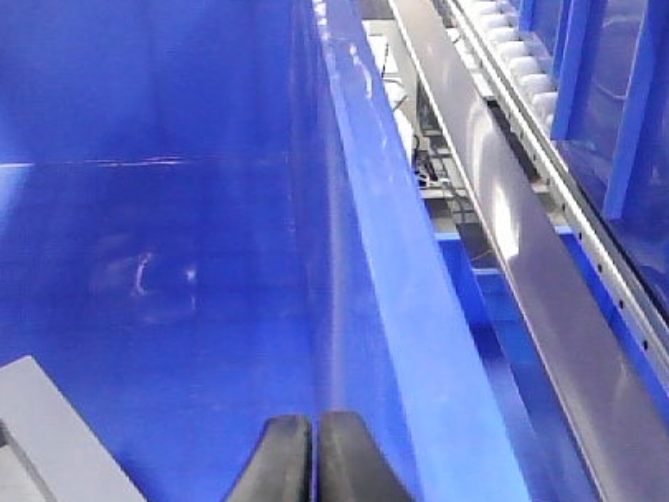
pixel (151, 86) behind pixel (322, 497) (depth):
17.5 in
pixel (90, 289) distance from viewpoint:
17.8 in
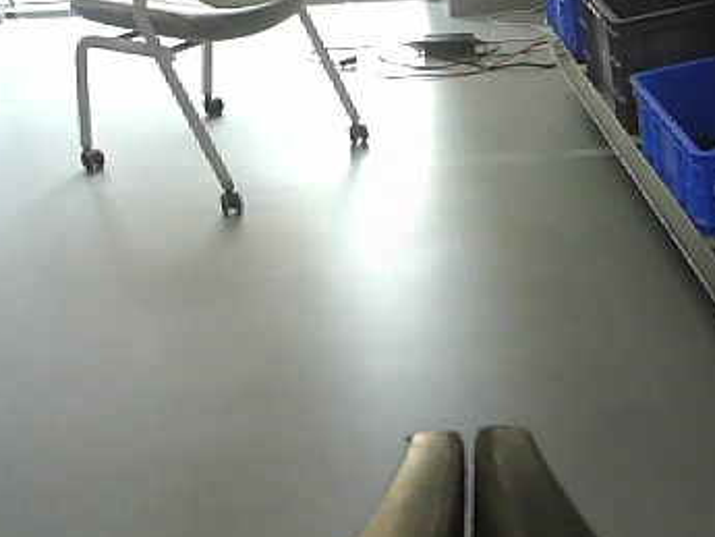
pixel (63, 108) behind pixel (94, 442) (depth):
55.6 in
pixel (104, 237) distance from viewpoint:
92.9 in
